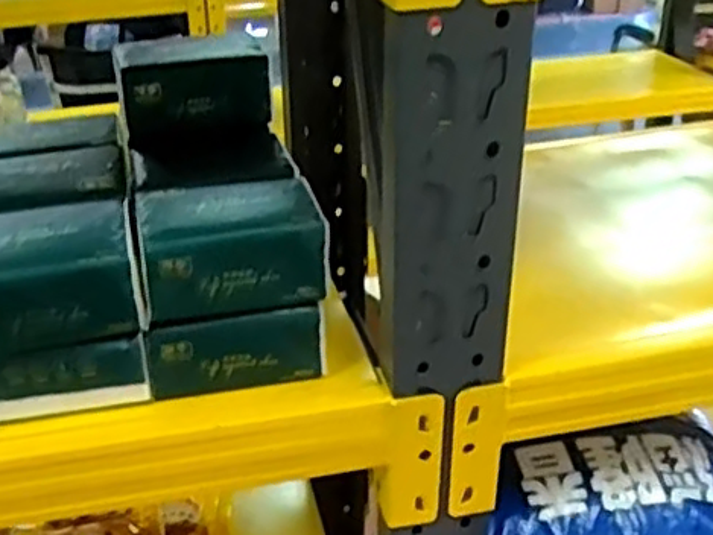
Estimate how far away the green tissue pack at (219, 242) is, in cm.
57.1
